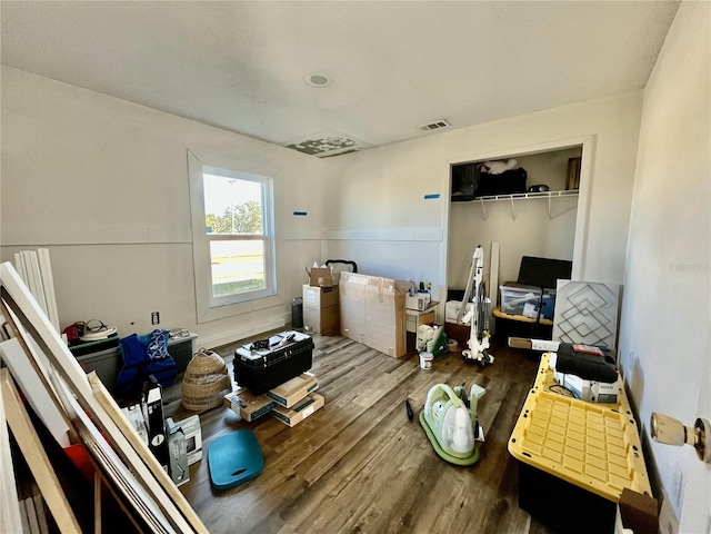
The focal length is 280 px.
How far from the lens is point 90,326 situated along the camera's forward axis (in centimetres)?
243

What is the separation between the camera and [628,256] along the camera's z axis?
2.32m

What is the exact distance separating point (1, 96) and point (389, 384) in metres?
3.65

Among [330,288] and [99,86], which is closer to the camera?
[99,86]

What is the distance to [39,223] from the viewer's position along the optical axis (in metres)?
2.19

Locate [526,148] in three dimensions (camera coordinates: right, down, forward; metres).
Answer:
(1.72, -1.19, 2.82)

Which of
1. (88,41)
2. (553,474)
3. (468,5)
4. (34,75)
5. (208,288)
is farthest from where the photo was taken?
(208,288)

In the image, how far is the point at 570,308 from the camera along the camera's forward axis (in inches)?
105

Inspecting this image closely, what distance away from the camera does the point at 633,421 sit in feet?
4.64

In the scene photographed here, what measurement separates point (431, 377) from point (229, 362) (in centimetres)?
204

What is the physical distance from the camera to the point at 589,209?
8.49 ft

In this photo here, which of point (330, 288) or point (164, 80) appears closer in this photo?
point (164, 80)

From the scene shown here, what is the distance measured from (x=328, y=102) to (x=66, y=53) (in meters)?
1.80

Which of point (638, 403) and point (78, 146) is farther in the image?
point (78, 146)

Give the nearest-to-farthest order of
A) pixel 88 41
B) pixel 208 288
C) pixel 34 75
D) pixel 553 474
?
pixel 553 474, pixel 88 41, pixel 34 75, pixel 208 288

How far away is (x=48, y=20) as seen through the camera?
5.11 ft

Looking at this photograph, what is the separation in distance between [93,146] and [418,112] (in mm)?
2909

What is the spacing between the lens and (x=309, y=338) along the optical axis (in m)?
2.23

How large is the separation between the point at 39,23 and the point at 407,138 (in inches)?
123

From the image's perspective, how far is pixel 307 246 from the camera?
436 cm

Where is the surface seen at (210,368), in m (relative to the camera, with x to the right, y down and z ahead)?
(-1.11, 0.78, 2.15)

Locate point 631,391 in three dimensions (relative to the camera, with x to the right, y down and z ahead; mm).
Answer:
(1721, 772, 1750)

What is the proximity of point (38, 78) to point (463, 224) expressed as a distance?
14.1ft
